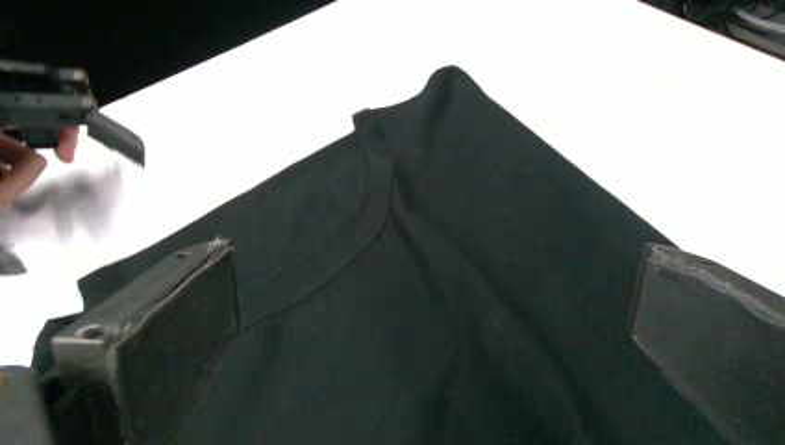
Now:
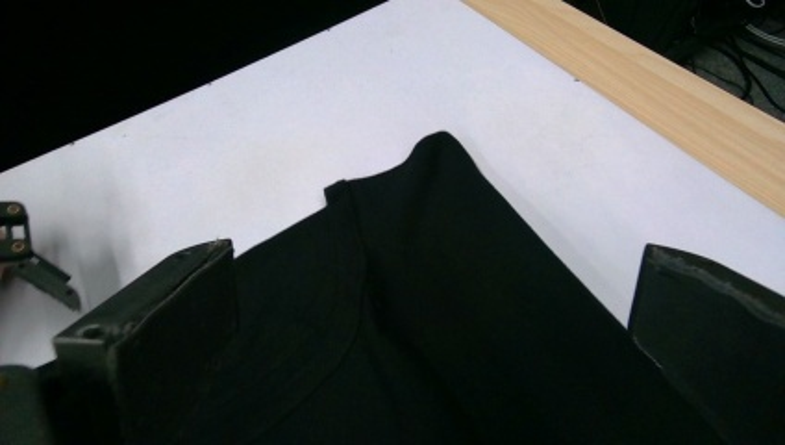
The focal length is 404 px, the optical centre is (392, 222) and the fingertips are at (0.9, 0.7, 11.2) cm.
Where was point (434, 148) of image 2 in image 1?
[446, 79]
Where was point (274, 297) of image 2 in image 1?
[314, 197]
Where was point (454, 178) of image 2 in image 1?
[466, 101]
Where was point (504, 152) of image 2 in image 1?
[516, 82]
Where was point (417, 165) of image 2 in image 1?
[432, 94]
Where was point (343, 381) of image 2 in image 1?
[378, 251]
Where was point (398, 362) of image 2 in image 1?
[426, 234]
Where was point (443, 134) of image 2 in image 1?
[453, 68]
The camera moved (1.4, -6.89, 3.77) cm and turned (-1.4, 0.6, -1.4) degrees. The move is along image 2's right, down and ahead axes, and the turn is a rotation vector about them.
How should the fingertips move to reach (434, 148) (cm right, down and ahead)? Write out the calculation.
Same point in image 1: (446, 79)
Lens distortion: small
With the camera's turn undone = (446, 79) rotated by (1.4, -0.6, 1.4) degrees = (446, 69)
Parallax in y = 69 − 148 = -79 px
Pixels from centre = 69 − 222 = -153 px
Depth = (focal length × move down − pixels from centre × move ahead) ÷ parallax = (404 × (-6.89) − (-153) × 3.77) ÷ (-79) = (-2783.56 − (-576.81)) ÷ (-79) = -2206.75 ÷ (-79) = 27.9 cm
Right of the camera = (x − centre x) × depth ÷ focal length = (434 − 392) × 27.9 ÷ 404 = 2.9 cm
Down from the camera = (y − centre y) × depth ÷ focal length = (148 − 222) × 27.9 ÷ 404 = -5.1 cm
From the fingertips = (right, down, depth) − fingertips = (2.9, -5.1, 27.9) − (0.9, 0.7, 11.2) = (2.0, -5.8, 16.7) cm
Between the fingers? no
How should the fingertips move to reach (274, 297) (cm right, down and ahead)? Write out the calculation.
Same point in image 1: (314, 197)
Lens distortion: small
With the camera's turn undone = (314, 197) rotated by (1.4, -0.6, 1.4) degrees = (310, 185)
Parallax in y = 185 − 297 = -112 px
Pixels from centre = 185 − 222 = -37 px
Depth = (focal length × move down − pixels from centre × move ahead) ÷ parallax = (404 × (-6.89) − (-37) × 3.77) ÷ (-112) = (-2783.56 − (-139.49)) ÷ (-112) = -2644.07 ÷ (-112) = 23.6 cm
Right of the camera = (x − centre x) × depth ÷ focal length = (274 − 392) × 23.6 ÷ 404 = -6.9 cm
Down from the camera = (y − centre y) × depth ÷ focal length = (297 − 222) × 23.6 ÷ 404 = 4.4 cm
From the fingertips = (right, down, depth) − fingertips = (-6.9, 4.4, 23.6) − (0.9, 0.7, 11.2) = (-7.8, 3.7, 12.4) cm
Between the fingers? no
